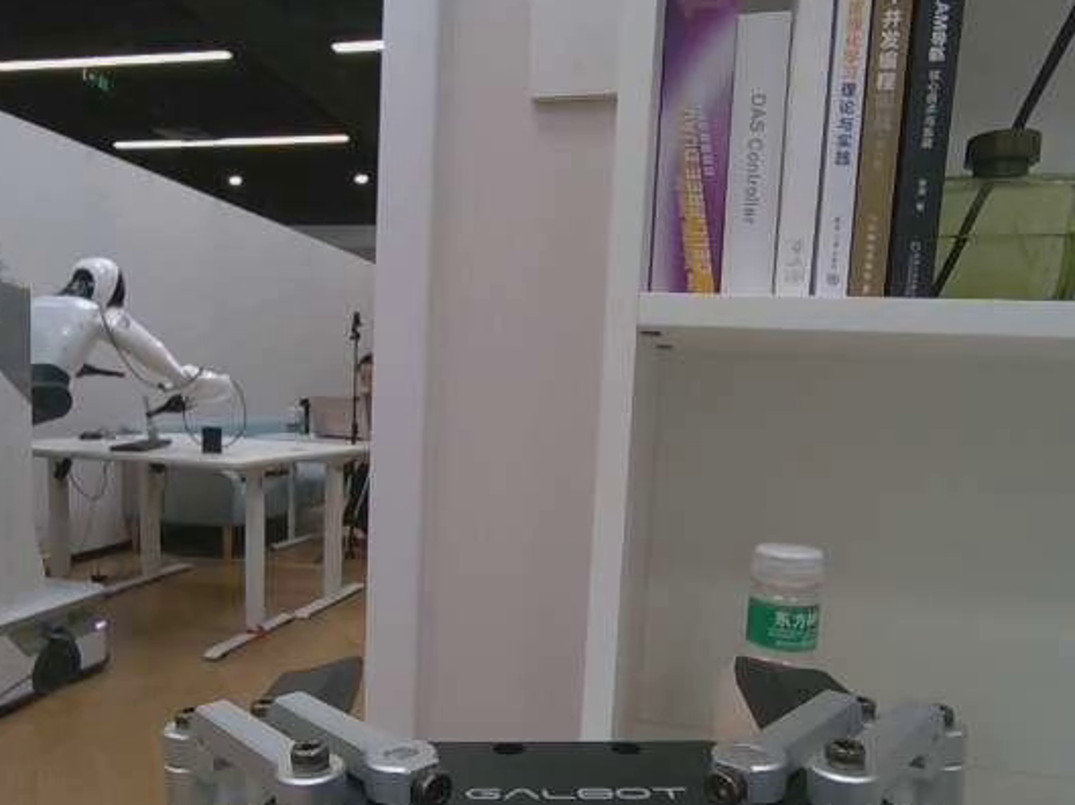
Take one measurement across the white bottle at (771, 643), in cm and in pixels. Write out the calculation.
Real size ≈ 4.2 cm
Edge pixels: (742, 636), (815, 655)
Apparent size = √((815 - 742)² + (655 - 636)²) = 75 px
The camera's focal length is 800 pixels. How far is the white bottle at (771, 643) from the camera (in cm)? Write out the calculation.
Distance from the camera = focal length × real size / apparent size = 800 × 4.2 / 75 = 44.8 cm
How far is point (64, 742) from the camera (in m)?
2.249
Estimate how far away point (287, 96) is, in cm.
620.8
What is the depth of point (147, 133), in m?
6.321
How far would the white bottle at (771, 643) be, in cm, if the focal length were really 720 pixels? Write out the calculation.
Distance from the camera = focal length × real size / apparent size = 720 × 4.2 / 75 = 40.3 cm
